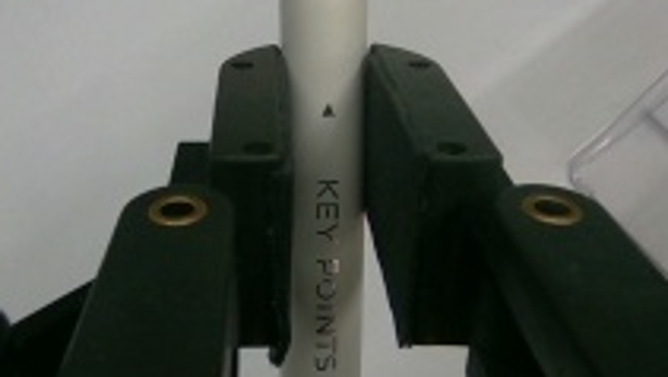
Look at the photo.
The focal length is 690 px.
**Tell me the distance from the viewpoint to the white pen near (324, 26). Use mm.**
93

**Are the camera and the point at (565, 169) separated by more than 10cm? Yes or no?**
Yes.

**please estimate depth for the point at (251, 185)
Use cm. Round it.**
8

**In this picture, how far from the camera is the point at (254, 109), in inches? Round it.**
3

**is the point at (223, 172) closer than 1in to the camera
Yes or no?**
No.

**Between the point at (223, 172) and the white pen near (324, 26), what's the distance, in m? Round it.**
0.03

